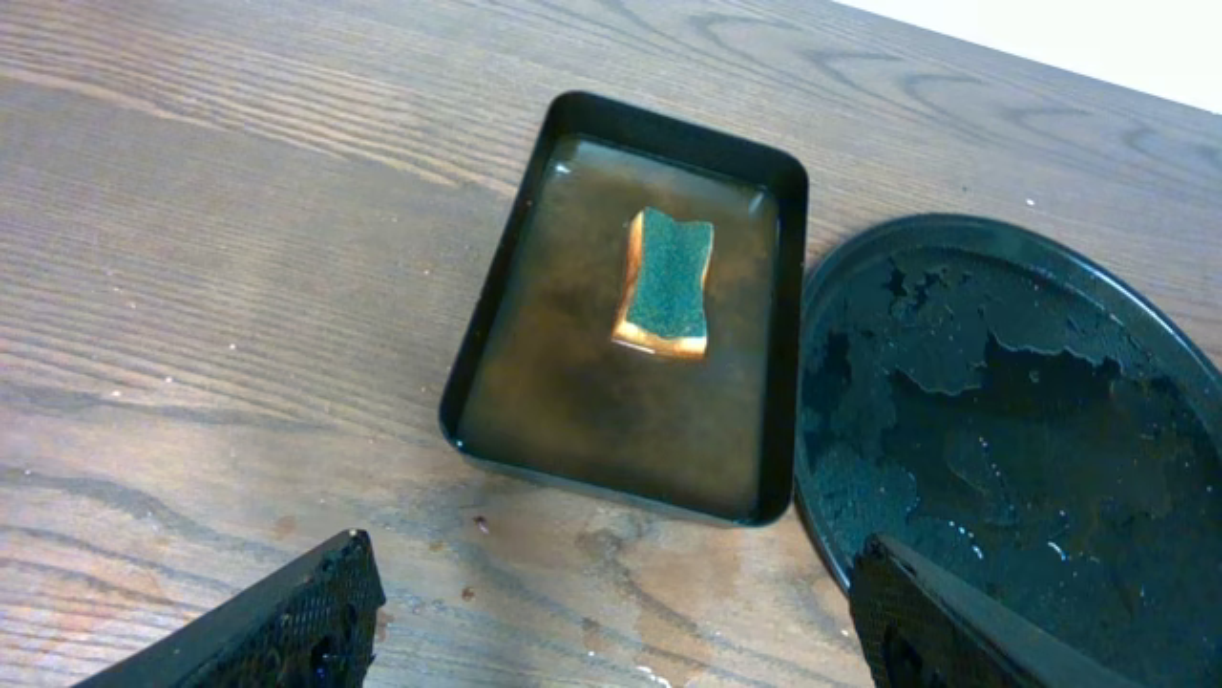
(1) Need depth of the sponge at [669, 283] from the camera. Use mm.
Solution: ~382mm
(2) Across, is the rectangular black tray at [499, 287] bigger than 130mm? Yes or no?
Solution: yes
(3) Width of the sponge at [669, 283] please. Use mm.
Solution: ~49mm
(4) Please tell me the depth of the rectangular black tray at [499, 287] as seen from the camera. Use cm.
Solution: ~38.1cm
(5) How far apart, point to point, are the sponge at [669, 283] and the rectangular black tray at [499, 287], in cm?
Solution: ~10.4cm
